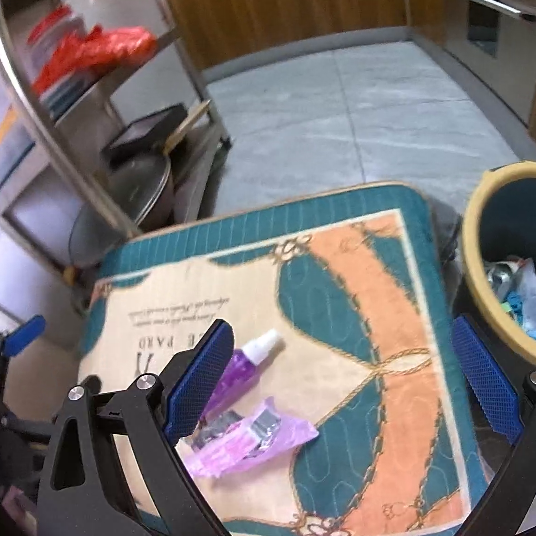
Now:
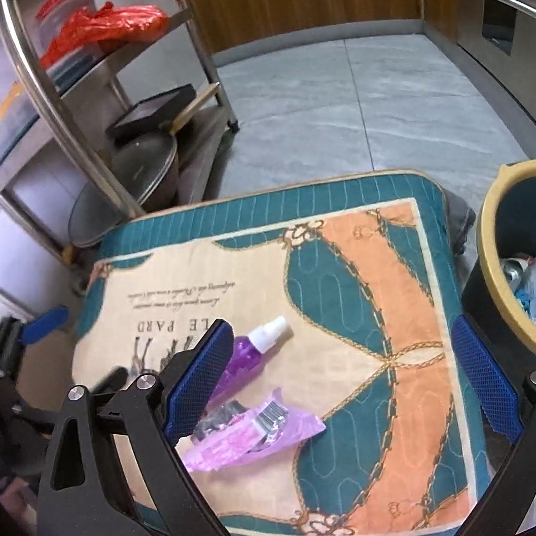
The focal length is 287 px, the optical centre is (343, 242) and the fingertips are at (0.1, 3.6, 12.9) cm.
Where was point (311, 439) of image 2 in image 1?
[305, 445]
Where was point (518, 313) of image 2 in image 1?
[502, 316]
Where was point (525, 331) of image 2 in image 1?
[510, 334]
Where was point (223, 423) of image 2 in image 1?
[221, 431]
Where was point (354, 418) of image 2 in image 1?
[346, 424]
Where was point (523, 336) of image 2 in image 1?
[508, 339]
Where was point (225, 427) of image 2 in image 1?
[222, 435]
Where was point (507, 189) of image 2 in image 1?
[492, 193]
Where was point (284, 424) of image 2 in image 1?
[277, 430]
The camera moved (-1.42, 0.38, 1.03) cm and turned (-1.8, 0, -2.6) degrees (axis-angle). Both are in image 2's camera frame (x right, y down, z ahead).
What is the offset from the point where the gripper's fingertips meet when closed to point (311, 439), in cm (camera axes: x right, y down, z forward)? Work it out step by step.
Same point in image 1: (305, 445)
Lens distortion: too large to triangulate
Depth by eye ≈ 19.8 cm
Right of the camera ≈ -2.7 cm
Down from the camera ≈ 16.5 cm
Offset = (right, down, depth) - fingertips = (-2.7, 16.5, 19.8) - (0.1, 3.6, 12.9) = (-2.8, 12.9, 6.9) cm
Between the fingers? no
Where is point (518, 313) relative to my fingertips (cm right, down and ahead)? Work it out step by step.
Same point in image 1: (502, 316)
Lens distortion: too large to triangulate
Depth by eye ≈ 20.0 cm
Right of the camera ≈ 14.4 cm
Down from the camera ≈ 5.9 cm
Offset = (right, down, depth) - fingertips = (14.4, 5.9, 20.0) - (0.1, 3.6, 12.9) = (14.3, 2.3, 7.1) cm
Between the fingers? no
